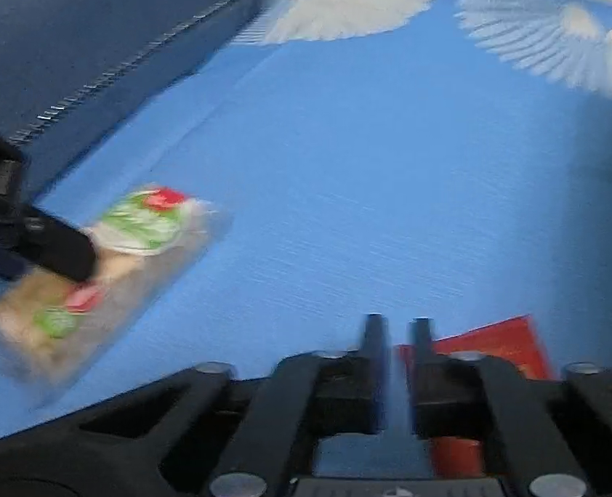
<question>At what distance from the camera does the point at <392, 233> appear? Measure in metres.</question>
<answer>0.268 meters</answer>
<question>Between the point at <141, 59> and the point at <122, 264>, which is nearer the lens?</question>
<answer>the point at <122, 264></answer>
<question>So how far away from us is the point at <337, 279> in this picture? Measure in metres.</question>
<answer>0.249 meters</answer>
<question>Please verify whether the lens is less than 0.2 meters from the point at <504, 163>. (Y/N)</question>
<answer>N</answer>
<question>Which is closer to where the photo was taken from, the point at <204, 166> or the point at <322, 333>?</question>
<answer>the point at <322, 333></answer>
